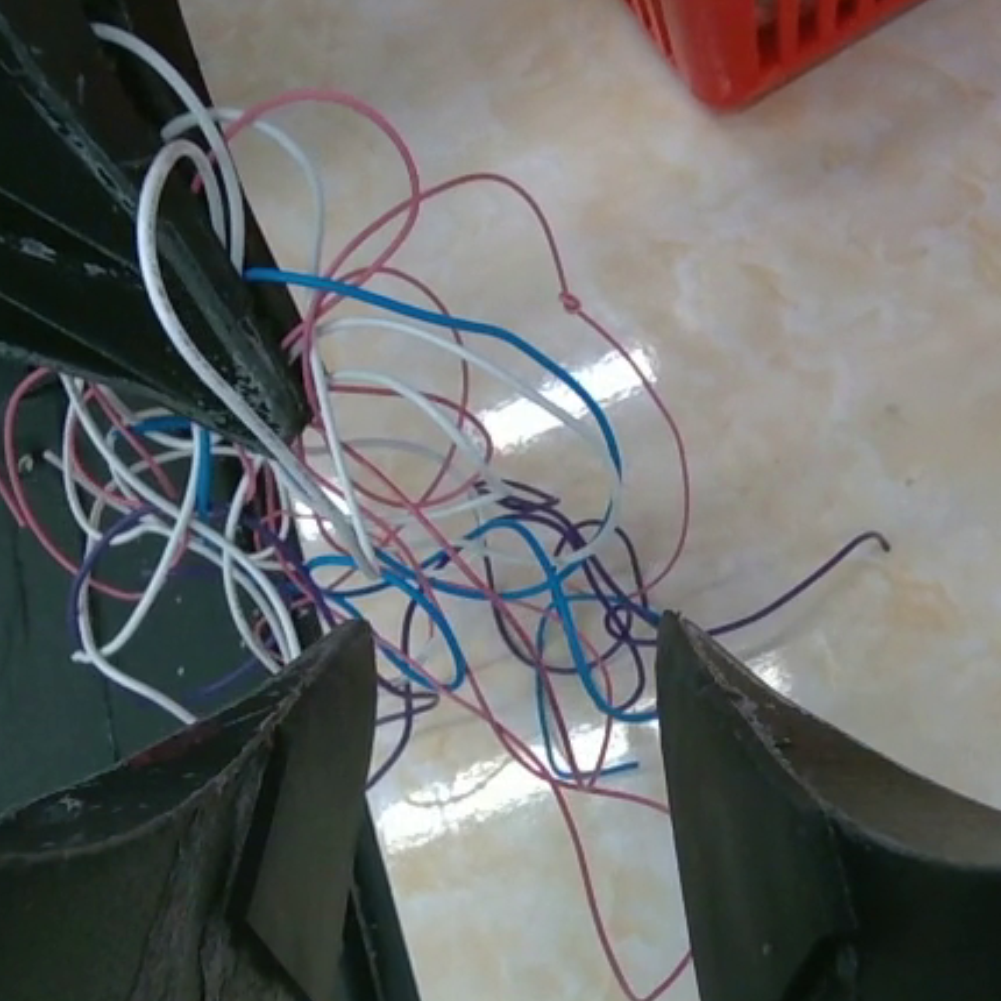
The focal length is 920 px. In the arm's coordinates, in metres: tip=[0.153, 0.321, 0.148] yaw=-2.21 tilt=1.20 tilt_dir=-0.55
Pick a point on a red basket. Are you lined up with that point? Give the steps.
Red basket: at (739, 19)
Going straight down, the gripper lands at: (626, 720)
Gap right in the image ≈ 0.047 m
Gap up in the image ≈ 0.195 m
Image right, in the arm's axes = (cos(yaw), sin(yaw)) = (cos(-2.21), sin(-2.21)) = (-0.597, -0.803)
Image up, in the arm's axes = (-sin(yaw), cos(yaw)) = (0.803, -0.597)
Move = gap right × image right + gap up × image up = 0.047 × (-0.597, -0.803) + 0.195 × (0.803, -0.597) = (0.129, -0.154) m
Target = tip + move = (0.153, 0.321) + (0.129, -0.154) = (0.282, 0.167) m
Length of the move = √(0.129² + (-0.154)²) = 0.201 m
Lined up (within 0.02 m)? 0.201 ≥ 0.02, so no
